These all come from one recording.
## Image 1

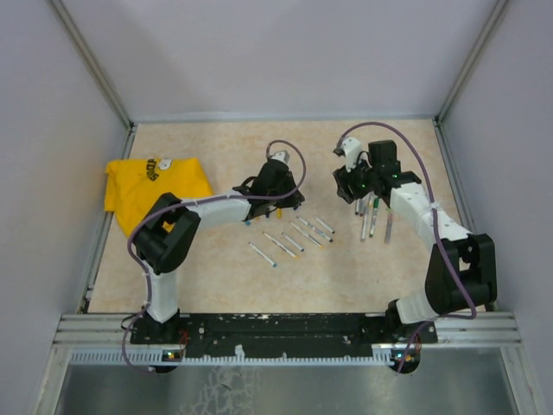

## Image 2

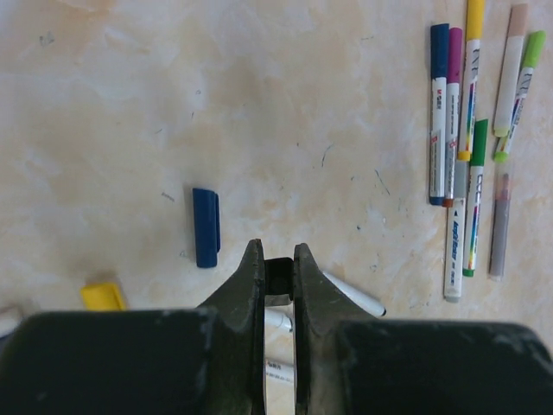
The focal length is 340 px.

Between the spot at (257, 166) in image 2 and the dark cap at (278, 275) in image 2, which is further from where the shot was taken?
spot at (257, 166) in image 2
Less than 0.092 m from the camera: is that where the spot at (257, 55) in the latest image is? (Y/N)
N
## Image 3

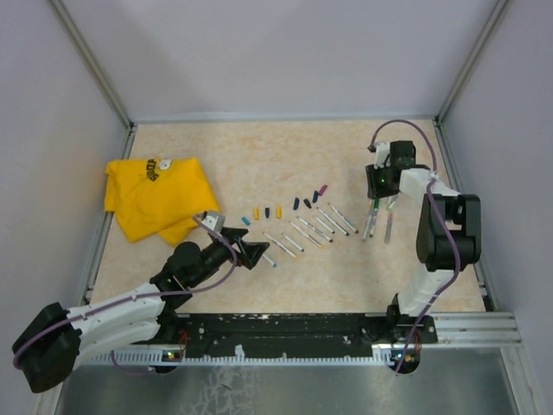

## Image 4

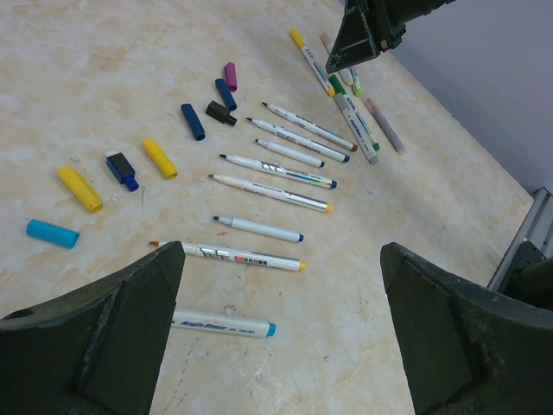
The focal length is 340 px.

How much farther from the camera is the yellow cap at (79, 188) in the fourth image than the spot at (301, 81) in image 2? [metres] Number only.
0.050
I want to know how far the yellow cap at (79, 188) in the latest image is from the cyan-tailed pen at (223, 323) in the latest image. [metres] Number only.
0.150
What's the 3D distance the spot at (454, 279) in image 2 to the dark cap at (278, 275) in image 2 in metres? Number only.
0.220
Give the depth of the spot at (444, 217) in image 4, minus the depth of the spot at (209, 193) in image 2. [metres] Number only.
0.285
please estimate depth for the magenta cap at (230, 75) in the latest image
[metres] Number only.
0.407
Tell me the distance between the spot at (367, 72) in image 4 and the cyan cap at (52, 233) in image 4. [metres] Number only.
0.540
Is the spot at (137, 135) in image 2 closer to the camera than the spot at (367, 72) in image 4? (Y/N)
Y
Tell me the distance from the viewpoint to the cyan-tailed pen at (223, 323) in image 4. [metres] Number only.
0.248
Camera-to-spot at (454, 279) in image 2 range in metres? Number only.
0.290
